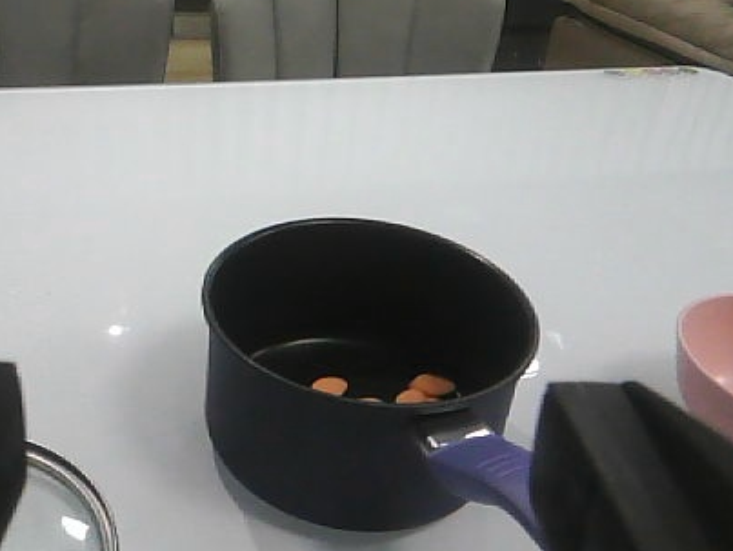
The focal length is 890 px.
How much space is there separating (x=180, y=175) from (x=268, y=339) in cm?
26.0

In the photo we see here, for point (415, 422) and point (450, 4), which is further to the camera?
point (450, 4)

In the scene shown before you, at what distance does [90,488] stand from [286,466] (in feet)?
0.324

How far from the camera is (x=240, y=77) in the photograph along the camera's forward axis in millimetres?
1304

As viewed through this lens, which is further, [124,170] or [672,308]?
[124,170]

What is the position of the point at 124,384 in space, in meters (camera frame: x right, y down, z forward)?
(-0.139, 0.063, 0.508)

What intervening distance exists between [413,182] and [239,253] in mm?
328

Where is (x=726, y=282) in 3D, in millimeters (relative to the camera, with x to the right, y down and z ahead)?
(270, 4, 707)

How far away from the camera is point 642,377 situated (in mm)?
583

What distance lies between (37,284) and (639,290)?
0.429 m

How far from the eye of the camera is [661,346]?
0.617 m

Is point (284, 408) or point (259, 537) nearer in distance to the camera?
point (284, 408)

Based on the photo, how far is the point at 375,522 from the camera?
429 millimetres

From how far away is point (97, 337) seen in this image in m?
0.540

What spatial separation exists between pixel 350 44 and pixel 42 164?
0.798m

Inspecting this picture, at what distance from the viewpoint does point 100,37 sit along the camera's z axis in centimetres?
125.6

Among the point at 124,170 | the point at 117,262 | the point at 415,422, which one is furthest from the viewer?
the point at 124,170

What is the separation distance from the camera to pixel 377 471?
0.408m

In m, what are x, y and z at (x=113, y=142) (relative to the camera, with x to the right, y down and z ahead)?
(-0.229, -0.120, 0.786)

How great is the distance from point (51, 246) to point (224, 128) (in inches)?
10.52

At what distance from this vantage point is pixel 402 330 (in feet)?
1.769

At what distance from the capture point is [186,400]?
1.650ft

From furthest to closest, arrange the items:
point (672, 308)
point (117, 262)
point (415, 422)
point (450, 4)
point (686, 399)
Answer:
point (450, 4) > point (672, 308) > point (117, 262) > point (686, 399) > point (415, 422)
